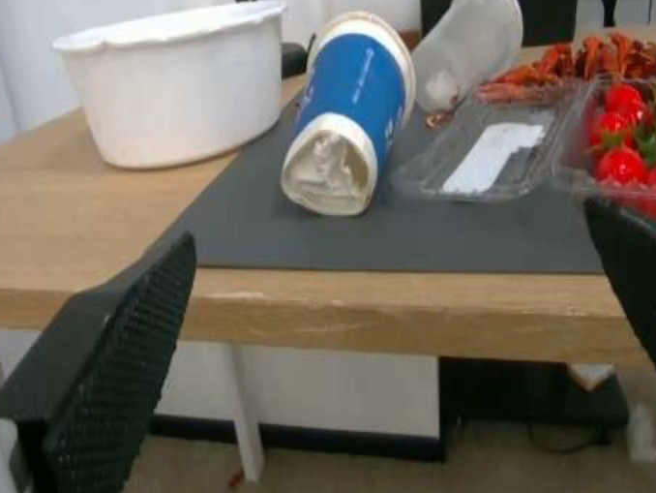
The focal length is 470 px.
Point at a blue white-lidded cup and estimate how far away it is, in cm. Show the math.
Pixel: (359, 93)
Opposite edges: (302, 103), (401, 127)
Span in pixels = √((401 - 302)² + (127 - 103)²) = 102 px
Real span ≈ 7.5 cm
Distance from the camera = focal length · real span / span in pixels = 470 · 7.5 / 102 = 34.6 cm
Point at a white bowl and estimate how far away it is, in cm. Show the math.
Pixel: (179, 88)
Opposite edges: (81, 104), (280, 71)
Span in pixels = √((280 - 81)² + (104 - 71)²) = 202 px
Real span ≈ 18.7 cm
Distance from the camera = focal length · real span / span in pixels = 470 · 18.7 / 202 = 43.5 cm
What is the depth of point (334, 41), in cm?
36.4
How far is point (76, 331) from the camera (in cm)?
8.1
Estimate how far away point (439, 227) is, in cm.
29.3
